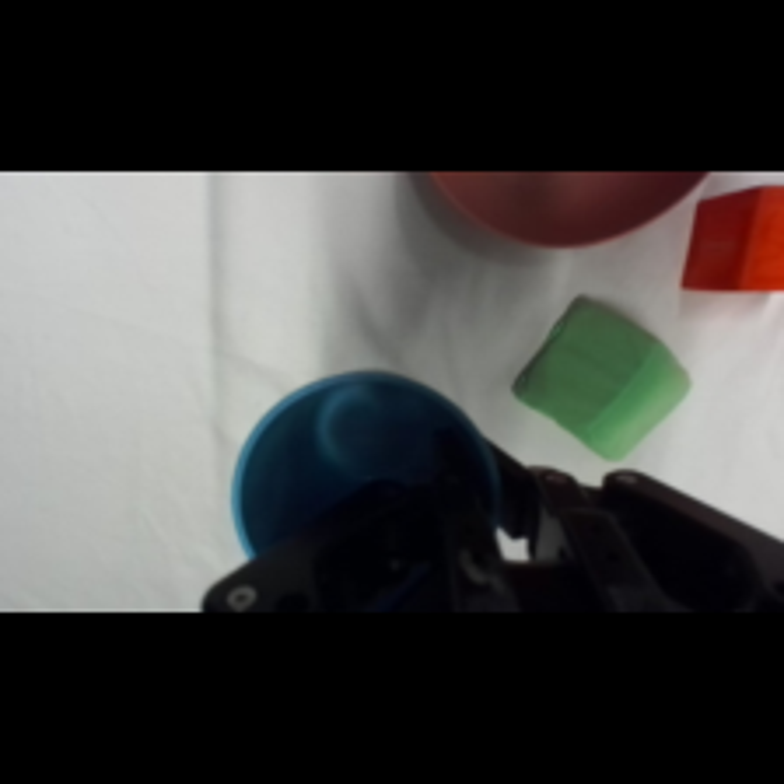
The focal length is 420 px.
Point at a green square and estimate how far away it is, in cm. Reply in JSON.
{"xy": [607, 383], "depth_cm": 27.6}
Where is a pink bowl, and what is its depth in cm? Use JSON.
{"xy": [537, 208], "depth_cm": 27.4}
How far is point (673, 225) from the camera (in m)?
0.29
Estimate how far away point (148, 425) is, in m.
0.34
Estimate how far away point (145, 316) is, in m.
0.32
